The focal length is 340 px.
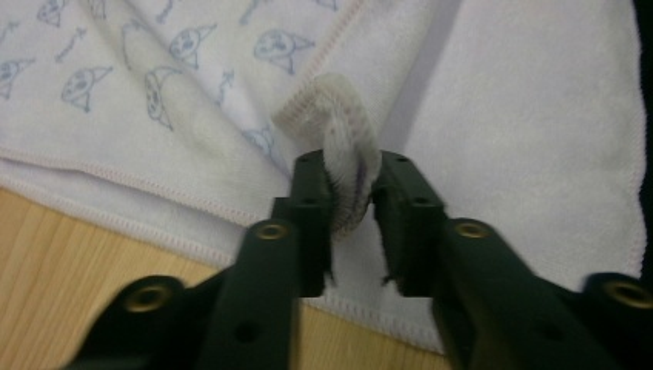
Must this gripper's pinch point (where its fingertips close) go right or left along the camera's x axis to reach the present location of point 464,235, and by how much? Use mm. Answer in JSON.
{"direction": "right", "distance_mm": 20}

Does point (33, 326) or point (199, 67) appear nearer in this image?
point (33, 326)

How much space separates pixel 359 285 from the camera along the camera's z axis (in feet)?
0.378

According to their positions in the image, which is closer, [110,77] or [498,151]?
[498,151]

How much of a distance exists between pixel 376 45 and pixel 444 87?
0.038 metres

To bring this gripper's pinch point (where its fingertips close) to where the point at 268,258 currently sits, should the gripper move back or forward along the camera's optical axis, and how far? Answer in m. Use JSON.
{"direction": "back", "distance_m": 0.045}

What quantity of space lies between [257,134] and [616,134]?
154mm

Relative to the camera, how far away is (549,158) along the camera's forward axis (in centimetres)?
13.1

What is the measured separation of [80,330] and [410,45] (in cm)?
18.9

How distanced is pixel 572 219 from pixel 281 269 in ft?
0.362

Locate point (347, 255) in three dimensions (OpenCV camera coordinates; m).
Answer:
(0.007, 0.025, 0.122)

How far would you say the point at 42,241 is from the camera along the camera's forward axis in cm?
15.3

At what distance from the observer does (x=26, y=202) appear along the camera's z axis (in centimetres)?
16.3

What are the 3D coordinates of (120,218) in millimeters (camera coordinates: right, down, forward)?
(-93, 15, 150)

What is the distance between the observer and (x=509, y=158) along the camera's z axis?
5.31 inches

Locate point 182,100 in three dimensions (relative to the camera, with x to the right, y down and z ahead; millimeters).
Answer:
(-72, -42, 165)

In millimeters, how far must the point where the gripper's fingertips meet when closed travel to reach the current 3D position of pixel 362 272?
29

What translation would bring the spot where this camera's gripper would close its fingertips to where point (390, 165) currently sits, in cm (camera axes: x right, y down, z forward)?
(0.9, -0.8, -1.4)

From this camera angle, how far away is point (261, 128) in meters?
0.156

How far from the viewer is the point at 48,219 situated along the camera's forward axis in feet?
0.514

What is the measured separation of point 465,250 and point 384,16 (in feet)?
0.446

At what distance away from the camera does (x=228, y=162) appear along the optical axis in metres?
0.147

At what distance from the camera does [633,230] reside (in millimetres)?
115

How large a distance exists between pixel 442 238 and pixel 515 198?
6.8 centimetres

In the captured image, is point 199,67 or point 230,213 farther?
point 199,67
